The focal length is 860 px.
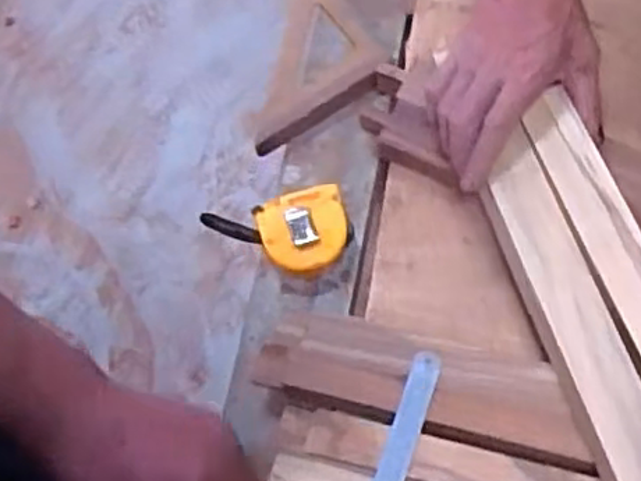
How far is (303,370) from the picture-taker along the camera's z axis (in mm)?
601

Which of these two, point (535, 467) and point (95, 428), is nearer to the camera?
point (95, 428)

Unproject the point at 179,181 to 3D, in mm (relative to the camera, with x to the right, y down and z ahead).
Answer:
(-240, -99, 1514)

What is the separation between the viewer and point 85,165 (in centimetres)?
157.0

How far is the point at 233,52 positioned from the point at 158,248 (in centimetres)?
40.2

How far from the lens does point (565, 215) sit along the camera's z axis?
1.919 ft

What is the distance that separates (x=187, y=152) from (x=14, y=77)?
0.38 m

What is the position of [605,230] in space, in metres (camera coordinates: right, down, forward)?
(0.198, -0.007, 0.578)

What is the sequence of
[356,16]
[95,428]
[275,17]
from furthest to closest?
[275,17], [356,16], [95,428]

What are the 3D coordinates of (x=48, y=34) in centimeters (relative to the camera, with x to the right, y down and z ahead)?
(-50.7, -38.5, 168.9)

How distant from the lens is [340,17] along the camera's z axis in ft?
2.51

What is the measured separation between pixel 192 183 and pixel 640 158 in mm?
985

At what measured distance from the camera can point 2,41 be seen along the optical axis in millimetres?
1700

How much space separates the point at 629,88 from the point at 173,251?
2.972ft

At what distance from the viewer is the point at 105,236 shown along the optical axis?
149.2cm

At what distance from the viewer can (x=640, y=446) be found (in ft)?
1.69

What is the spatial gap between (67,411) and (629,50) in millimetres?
558

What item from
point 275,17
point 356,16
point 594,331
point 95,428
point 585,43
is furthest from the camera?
point 275,17

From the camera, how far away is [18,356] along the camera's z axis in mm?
415

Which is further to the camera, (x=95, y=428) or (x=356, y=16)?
(x=356, y=16)

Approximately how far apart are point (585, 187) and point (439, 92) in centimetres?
12.5

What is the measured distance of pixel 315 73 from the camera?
29.27 inches
